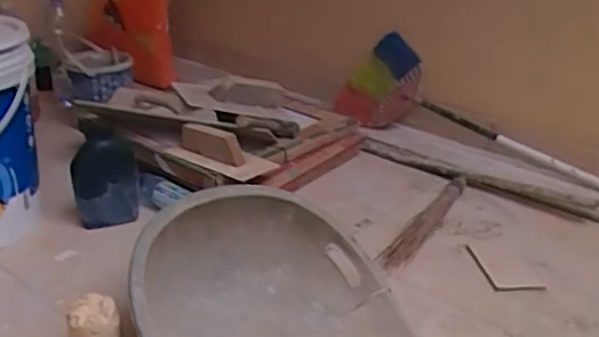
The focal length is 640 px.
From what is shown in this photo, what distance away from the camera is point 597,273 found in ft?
4.07

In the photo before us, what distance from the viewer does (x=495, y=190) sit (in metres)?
1.55

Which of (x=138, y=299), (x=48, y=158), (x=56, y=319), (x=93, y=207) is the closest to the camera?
(x=138, y=299)

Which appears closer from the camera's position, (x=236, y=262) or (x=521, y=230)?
(x=236, y=262)

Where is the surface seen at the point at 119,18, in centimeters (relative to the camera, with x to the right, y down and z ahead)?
(-64.2, -53.3, 228.8)

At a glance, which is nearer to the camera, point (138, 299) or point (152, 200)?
point (138, 299)

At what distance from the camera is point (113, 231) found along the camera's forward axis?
131.8 cm

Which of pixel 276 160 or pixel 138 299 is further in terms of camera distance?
pixel 276 160

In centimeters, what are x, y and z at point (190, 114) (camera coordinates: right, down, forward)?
(-25.6, -12.6, 149.8)

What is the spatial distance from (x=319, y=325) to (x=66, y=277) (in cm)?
48.5

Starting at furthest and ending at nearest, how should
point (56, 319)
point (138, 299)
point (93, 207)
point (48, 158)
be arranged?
point (48, 158) > point (93, 207) > point (56, 319) > point (138, 299)

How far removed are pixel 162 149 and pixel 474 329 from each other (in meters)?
0.82

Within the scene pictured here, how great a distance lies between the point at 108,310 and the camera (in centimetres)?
88.0

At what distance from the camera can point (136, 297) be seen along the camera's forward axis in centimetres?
86.2

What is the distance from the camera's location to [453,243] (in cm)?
133.5

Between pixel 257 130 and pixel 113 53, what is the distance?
0.70 meters

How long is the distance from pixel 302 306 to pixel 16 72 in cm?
67.3

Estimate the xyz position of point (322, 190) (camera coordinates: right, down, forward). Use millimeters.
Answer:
(54, 51, 1478)

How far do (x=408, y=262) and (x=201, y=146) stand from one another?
53.8cm

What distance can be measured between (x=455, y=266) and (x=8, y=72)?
3.005 ft

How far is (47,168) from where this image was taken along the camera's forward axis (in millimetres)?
1745

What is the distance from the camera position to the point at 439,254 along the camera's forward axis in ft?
4.27

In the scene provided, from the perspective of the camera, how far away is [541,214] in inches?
57.66
